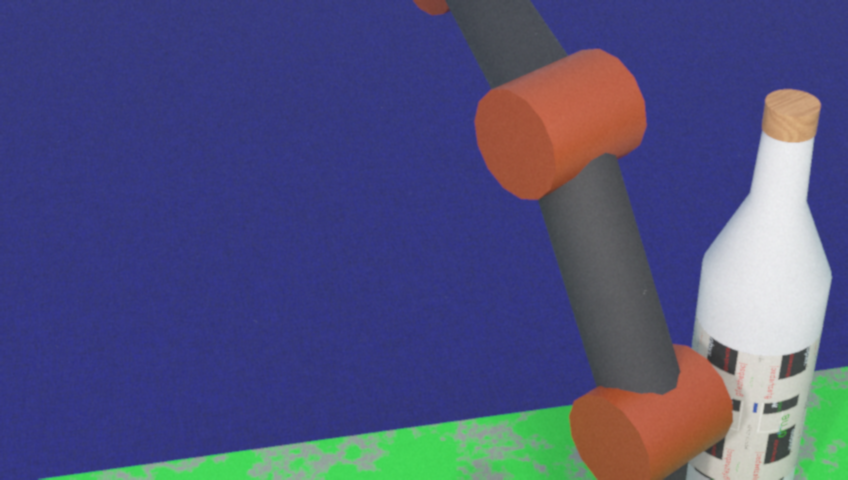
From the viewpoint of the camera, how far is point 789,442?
0.93 metres

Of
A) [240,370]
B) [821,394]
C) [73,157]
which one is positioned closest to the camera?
[821,394]

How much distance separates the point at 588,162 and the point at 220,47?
2249 millimetres

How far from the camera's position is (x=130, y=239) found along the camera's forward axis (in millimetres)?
2429

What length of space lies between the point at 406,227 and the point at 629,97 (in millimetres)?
1645

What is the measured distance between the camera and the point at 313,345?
86.69 inches

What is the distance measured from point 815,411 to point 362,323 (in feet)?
4.08

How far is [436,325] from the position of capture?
2239 mm

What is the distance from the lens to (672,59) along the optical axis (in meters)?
2.92

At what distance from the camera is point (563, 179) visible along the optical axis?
0.80 m

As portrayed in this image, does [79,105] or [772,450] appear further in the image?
[79,105]

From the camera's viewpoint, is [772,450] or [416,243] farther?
[416,243]

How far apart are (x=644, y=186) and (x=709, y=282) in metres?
1.69

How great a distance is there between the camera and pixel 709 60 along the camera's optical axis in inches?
114.69

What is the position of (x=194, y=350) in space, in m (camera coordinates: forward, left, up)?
(2.194, 0.342, -0.165)

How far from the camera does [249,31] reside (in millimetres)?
3028

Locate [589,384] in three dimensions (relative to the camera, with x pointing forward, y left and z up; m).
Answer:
(2.125, -0.239, -0.208)

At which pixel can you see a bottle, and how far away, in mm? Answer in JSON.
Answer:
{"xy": [766, 303], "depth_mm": 856}
